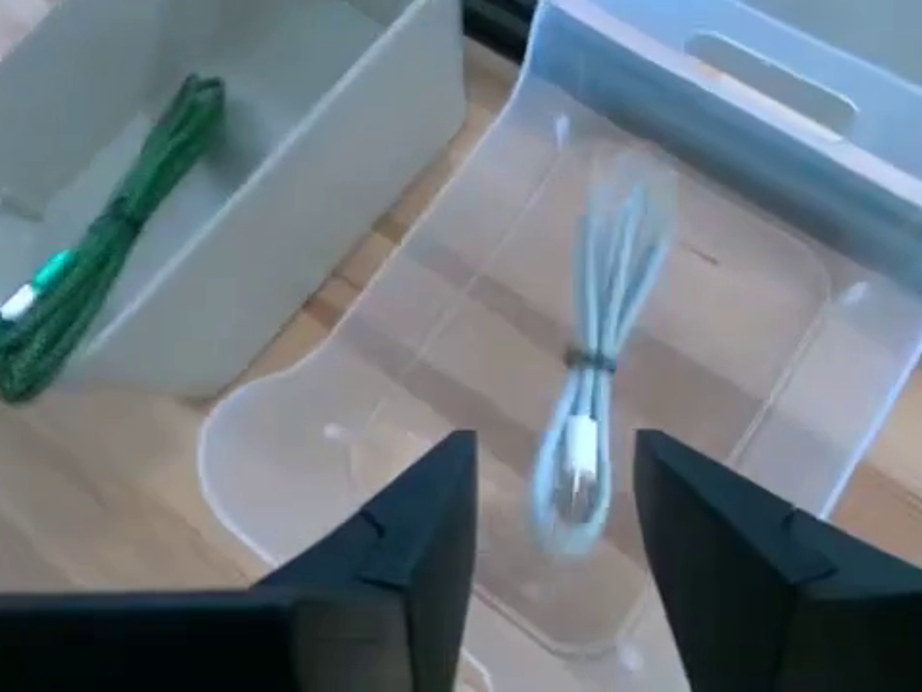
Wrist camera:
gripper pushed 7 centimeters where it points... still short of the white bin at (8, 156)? yes
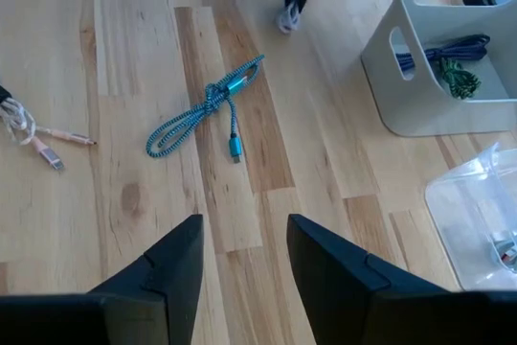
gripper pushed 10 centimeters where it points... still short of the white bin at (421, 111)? yes
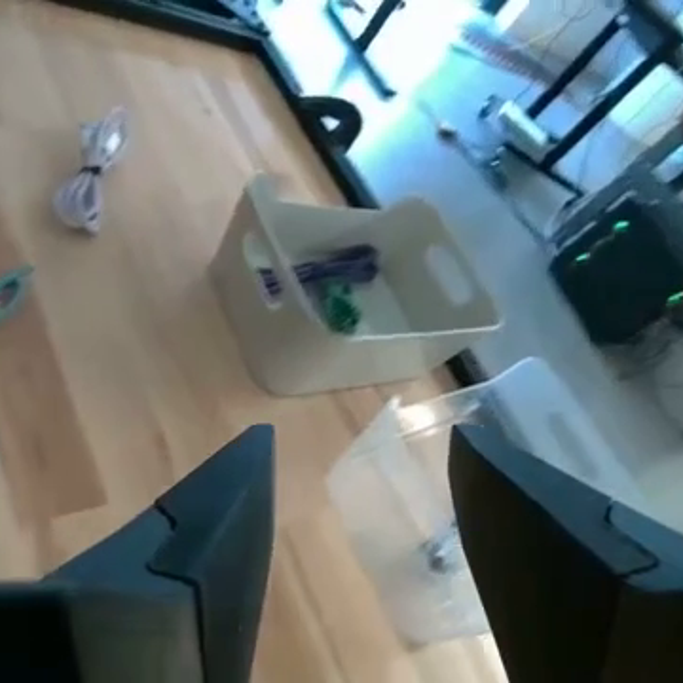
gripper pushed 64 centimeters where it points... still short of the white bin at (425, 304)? no
